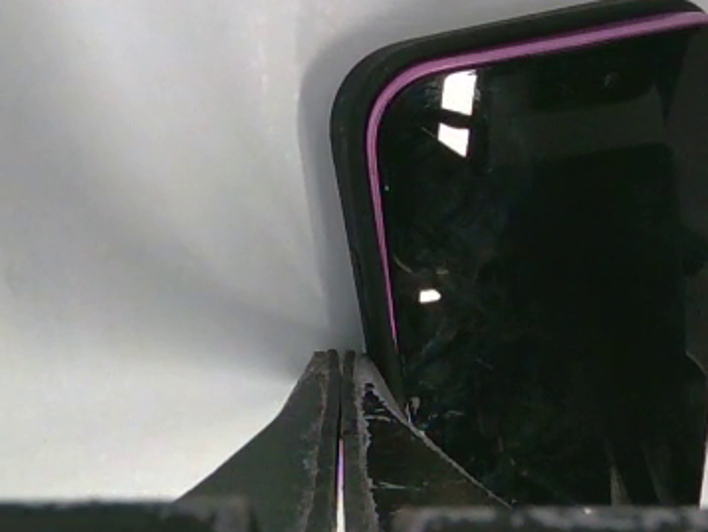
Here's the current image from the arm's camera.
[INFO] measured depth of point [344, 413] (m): 0.111
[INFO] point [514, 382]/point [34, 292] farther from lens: point [514, 382]
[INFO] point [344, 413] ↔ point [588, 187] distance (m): 0.066
